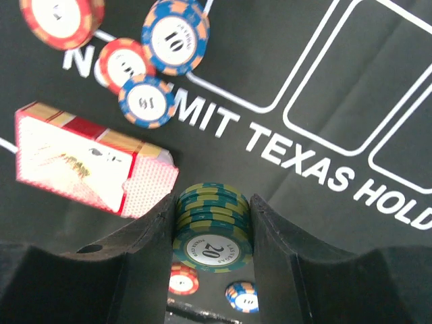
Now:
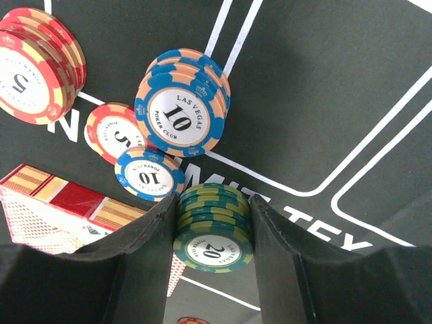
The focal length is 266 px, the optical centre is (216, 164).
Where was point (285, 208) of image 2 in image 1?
[250, 125]
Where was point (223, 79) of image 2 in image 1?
[204, 15]
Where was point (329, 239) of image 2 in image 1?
[284, 151]
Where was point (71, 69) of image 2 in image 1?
[95, 6]
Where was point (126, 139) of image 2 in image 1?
[130, 69]
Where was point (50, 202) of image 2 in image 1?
[63, 127]
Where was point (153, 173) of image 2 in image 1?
[150, 98]
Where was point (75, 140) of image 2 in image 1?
[86, 74]
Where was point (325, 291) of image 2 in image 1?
on the gripper
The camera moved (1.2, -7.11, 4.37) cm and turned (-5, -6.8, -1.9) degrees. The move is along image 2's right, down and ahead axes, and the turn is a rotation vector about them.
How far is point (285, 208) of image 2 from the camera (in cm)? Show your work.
Same point in image 1: (250, 125)
Lens distortion: small
Without the rotation = (250, 125) rotated by (5, 6.8, 1.9) degrees = (285, 101)
Shift in y = 101 - 208 = -107 px
Pixels from centre = 101 - 164 = -63 px
Depth = (focal length * move down - pixels from centre * move ahead) / shift = (266 * (-7.11) - (-63) * 4.37) / (-107) = (-1891.26 - (-275.31)) / (-107) = -1615.95 / (-107) = 15.1 cm
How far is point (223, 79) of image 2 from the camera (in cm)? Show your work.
Same point in image 1: (204, 15)
Lens distortion: small
Without the rotation = (204, 15) rotated by (5, 6.8, 1.9) degrees = (241, -17)
Shift in y = -17 - 79 = -96 px
Pixels from centre = -17 - 164 = -181 px
Depth = (focal length * move down - pixels from centre * move ahead) / shift = (266 * (-7.11) - (-181) * 4.37) / (-96) = (-1891.26 - (-790.97)) / (-96) = -1100.29 / (-96) = 11.5 cm
